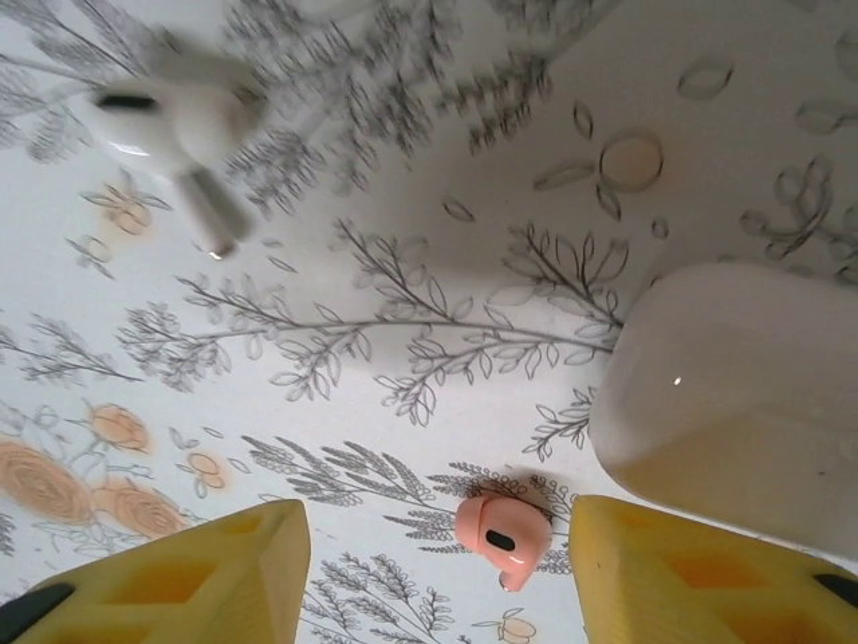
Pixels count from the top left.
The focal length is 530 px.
**Question:** If this photo were flipped vertically, which side of the small coral-pink plastic earbud at <502, 529> would the white earbud at <162, 128> appear on, right or left?
**Answer:** left

**Question:** If the image were wrongly displayed as its mirror image, which way would one look from the small coral-pink plastic earbud at <502, 529> to find the white earbud at <162, 128>, left or right?
**Answer:** right

